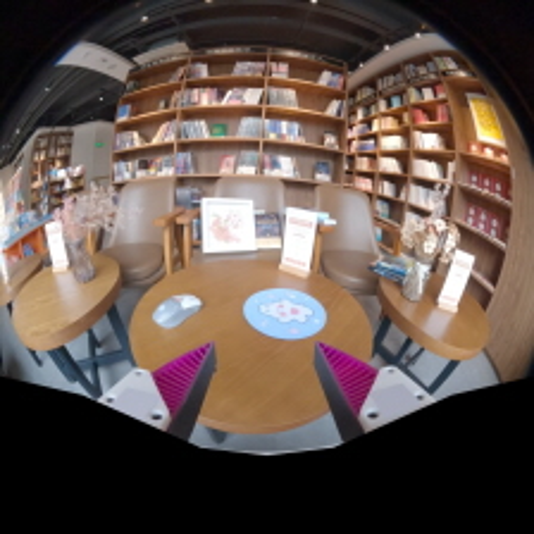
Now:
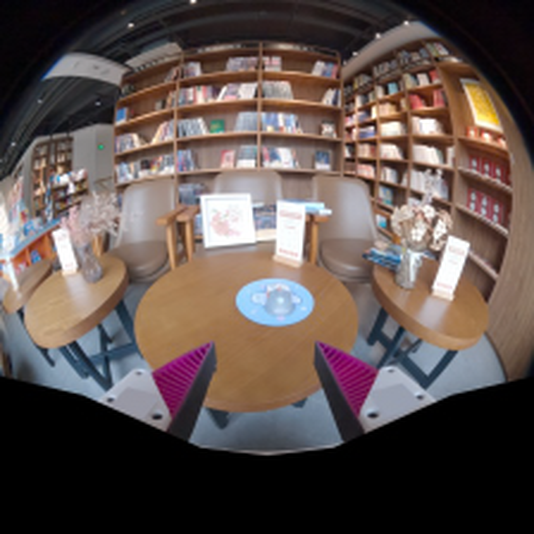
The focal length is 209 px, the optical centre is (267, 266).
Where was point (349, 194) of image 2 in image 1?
[351, 205]
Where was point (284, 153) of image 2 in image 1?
[285, 162]
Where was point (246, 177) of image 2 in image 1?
[249, 183]
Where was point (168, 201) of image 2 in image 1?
[166, 202]
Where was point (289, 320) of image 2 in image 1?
[302, 334]
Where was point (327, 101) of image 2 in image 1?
[332, 111]
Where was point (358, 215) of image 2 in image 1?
[359, 227]
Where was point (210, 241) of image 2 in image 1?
[209, 247]
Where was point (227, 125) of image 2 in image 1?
[229, 129]
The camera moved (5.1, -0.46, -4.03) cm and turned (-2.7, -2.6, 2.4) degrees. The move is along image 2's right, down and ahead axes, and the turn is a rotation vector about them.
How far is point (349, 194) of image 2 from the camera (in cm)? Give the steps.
Match in image 1: (351, 205)
Lens distortion: too large to triangulate
Depth by eye ≈ 128.3 cm
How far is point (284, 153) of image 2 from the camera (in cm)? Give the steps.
Match in image 1: (285, 162)
Lens distortion: too large to triangulate
Depth by eye ≈ 187.2 cm
